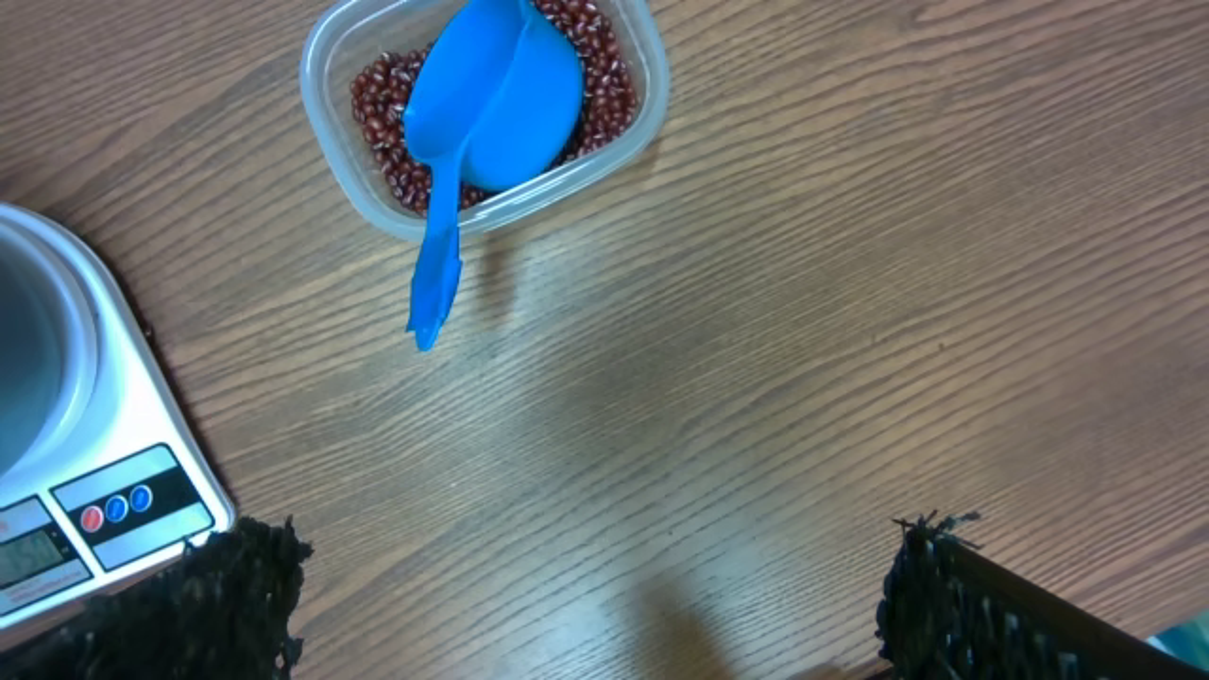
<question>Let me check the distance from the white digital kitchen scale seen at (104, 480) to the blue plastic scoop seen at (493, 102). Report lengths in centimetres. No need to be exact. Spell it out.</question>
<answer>Thirty centimetres</answer>
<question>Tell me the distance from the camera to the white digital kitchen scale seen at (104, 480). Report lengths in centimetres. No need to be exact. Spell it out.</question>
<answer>Thirty-three centimetres</answer>
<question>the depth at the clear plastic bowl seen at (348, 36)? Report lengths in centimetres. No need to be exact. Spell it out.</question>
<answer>Twenty-eight centimetres</answer>
